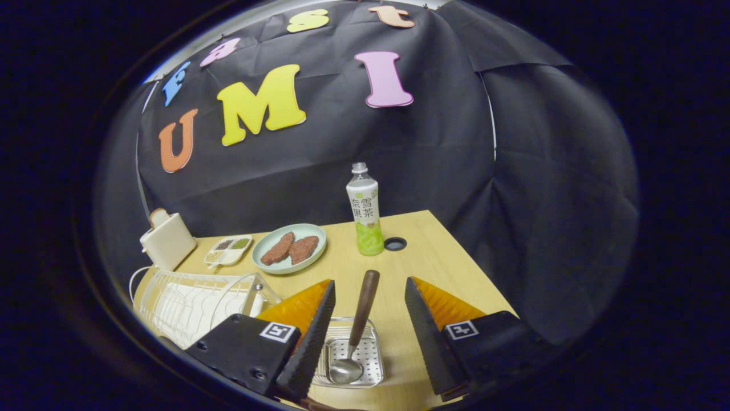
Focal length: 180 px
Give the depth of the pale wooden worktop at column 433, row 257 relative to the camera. 34.1 cm.
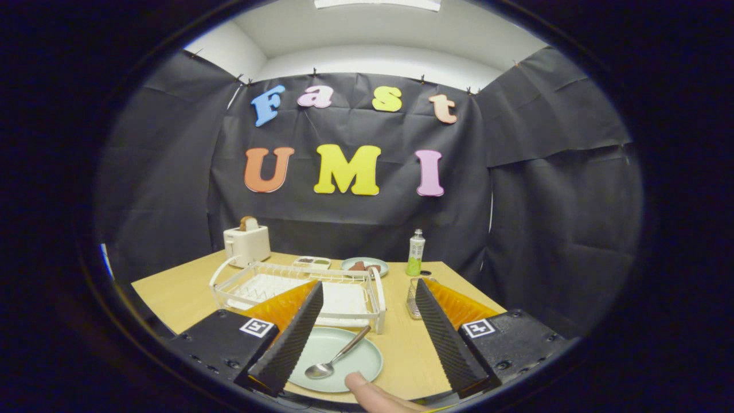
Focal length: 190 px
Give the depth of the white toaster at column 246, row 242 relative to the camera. 56.0 cm.
